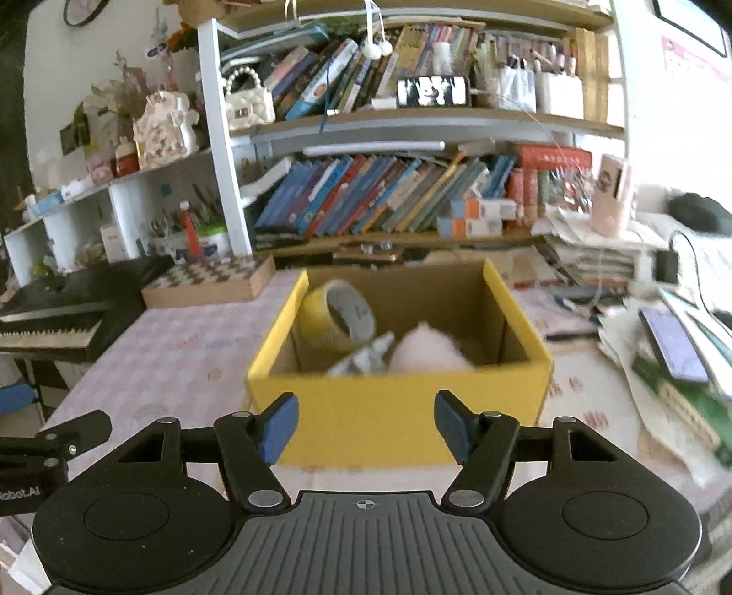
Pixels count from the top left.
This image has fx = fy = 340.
the yellow cardboard box located at column 403, row 412 ↔ pixel column 391, row 81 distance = 69.8 cm.
pixel column 563, row 78 z distance from camera = 50.7 cm.
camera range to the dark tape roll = Not found.
pixel of the yellow tape roll = column 339, row 321
